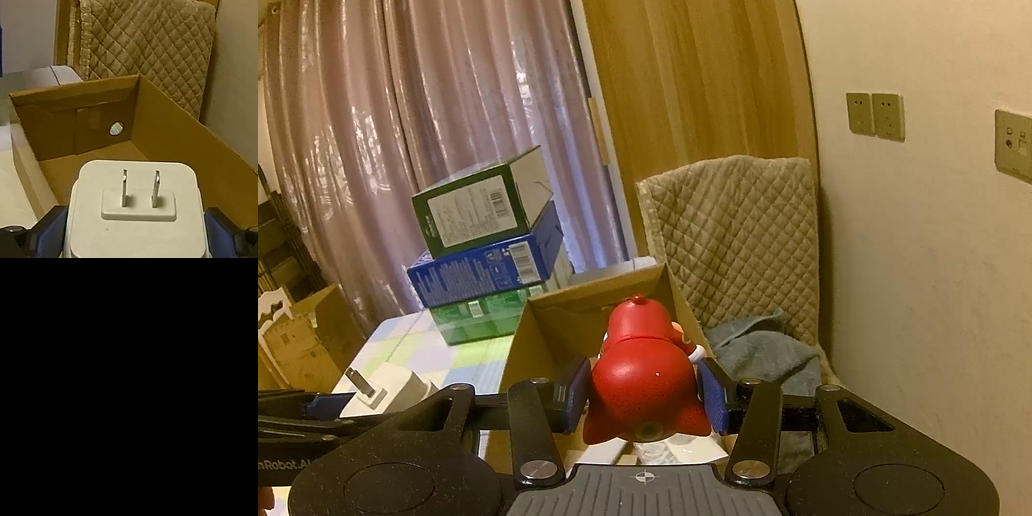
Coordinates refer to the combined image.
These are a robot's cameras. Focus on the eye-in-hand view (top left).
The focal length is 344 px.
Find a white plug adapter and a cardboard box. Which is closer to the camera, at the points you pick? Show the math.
White plug adapter: at (134, 229), depth ≈ 12.9 cm
Cardboard box: at (192, 138), depth ≈ 45.7 cm
Comparison: 12.9 < 45.7
Closer to the camera: white plug adapter
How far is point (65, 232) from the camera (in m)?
0.130
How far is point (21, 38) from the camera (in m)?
1.088
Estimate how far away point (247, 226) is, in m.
0.389
